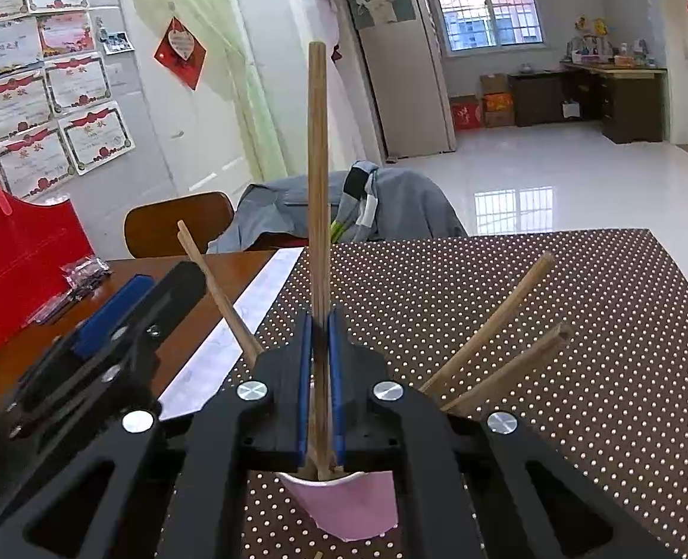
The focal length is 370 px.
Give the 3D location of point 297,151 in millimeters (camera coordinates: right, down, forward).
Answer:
(-279, -781, 2145)

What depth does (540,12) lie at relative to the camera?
9.734 feet

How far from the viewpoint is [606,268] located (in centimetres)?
39.5

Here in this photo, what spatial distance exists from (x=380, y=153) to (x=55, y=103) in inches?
112.23

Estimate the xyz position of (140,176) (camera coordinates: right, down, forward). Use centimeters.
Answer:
(-74.9, -36.3, 117.0)

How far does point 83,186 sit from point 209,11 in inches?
47.97

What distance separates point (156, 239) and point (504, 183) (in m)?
2.393

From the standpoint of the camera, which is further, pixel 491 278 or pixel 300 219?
pixel 300 219

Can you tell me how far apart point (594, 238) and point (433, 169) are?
9.035 ft

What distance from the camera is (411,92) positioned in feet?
10.102

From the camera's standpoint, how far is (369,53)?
2.952m

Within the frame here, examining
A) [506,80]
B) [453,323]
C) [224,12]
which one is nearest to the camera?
[453,323]

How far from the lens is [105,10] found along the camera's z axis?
34.17 inches

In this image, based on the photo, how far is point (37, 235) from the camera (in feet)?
2.067

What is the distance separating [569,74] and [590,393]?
426.3 centimetres

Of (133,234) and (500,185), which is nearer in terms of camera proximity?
(133,234)

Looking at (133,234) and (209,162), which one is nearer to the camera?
(133,234)

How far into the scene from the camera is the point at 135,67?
107.3cm

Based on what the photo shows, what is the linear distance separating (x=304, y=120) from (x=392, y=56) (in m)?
1.569

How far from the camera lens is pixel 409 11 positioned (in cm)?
262.4

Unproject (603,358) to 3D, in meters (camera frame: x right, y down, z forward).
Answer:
(0.256, 0.088, 0.293)

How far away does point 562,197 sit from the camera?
6.848ft

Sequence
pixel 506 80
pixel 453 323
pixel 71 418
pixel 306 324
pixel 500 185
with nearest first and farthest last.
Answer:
pixel 71 418 < pixel 306 324 < pixel 453 323 < pixel 500 185 < pixel 506 80
